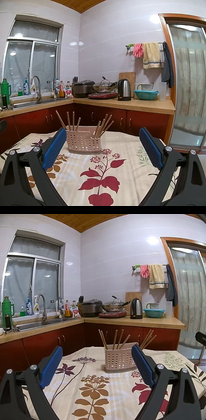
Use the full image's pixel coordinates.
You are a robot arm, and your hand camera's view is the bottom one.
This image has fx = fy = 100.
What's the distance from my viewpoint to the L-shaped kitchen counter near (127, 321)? Close to 92.0 cm.
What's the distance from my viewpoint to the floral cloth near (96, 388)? Close to 34.5 cm.
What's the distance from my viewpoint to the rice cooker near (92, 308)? Close to 131.2 cm.
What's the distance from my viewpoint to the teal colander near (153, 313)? Close to 103.5 cm.
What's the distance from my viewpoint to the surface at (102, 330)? Close to 109.9 cm.
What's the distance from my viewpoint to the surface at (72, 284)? Close to 172.7 cm.
